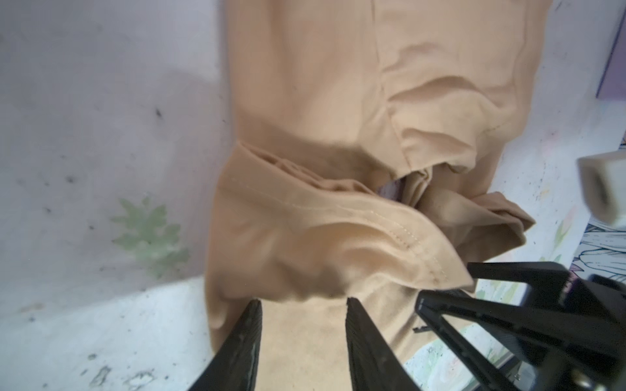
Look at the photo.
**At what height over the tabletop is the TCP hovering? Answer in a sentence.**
The drop is 33 mm.

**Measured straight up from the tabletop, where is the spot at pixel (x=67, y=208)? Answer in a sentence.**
Its height is 0 mm.

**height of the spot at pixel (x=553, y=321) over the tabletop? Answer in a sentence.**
It's 79 mm up.

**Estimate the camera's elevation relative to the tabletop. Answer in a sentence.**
It's 101 mm up.

